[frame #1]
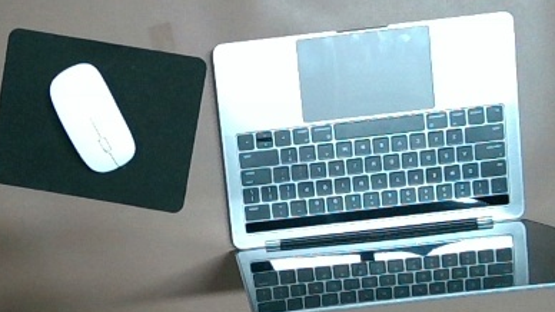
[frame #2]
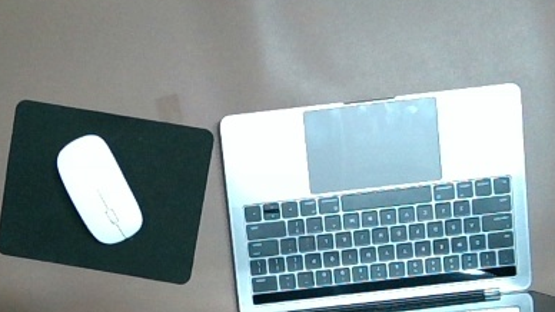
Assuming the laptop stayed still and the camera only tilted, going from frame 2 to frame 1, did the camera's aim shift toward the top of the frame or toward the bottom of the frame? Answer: toward the bottom of the frame
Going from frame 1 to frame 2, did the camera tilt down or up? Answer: up
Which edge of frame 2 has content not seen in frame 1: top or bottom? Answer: top
